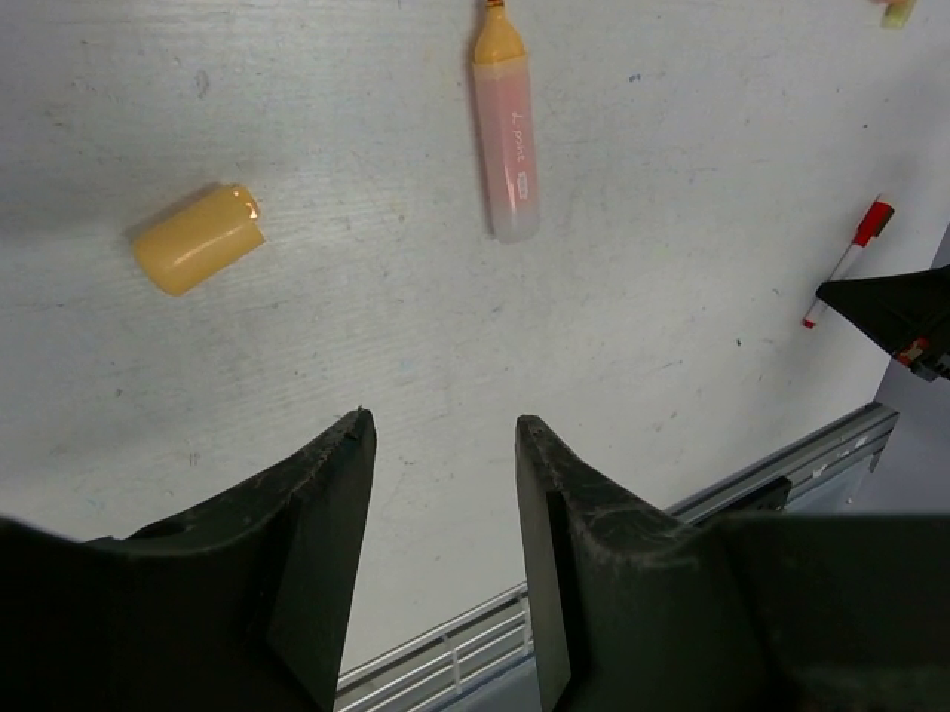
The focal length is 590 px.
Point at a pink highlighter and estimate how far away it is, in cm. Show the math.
Position in the image: (502, 82)
Opposite edges: (480, 123), (531, 118)
Apparent size = √((531 - 480)² + (123 - 118)²) = 51 px
True size ≈ 2.2 cm
Distance from the camera = focal length × true size / apparent size = 590 × 2.2 / 51 = 25.5 cm
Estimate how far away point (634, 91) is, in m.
0.283
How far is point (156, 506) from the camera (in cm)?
25.5
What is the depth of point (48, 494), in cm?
22.8
